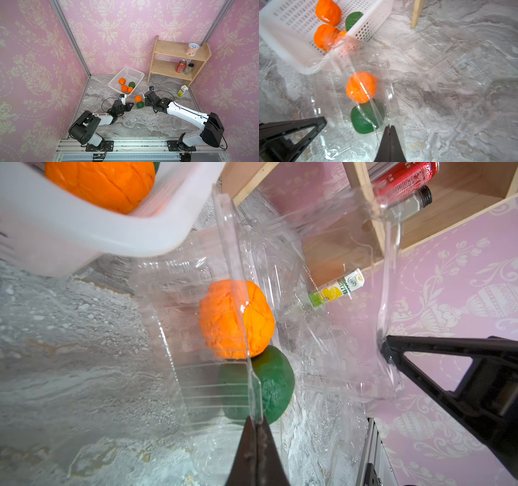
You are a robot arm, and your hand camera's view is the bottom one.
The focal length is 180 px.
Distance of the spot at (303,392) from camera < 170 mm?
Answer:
No.
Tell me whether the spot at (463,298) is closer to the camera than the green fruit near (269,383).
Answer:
No.
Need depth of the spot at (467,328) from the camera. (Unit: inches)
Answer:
20.0 in.
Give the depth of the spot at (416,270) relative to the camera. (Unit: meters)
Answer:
Somewhere near 0.567 m.
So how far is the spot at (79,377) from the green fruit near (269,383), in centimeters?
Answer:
Around 12.6 cm, point to point.
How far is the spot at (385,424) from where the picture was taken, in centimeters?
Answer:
About 62.5 cm.
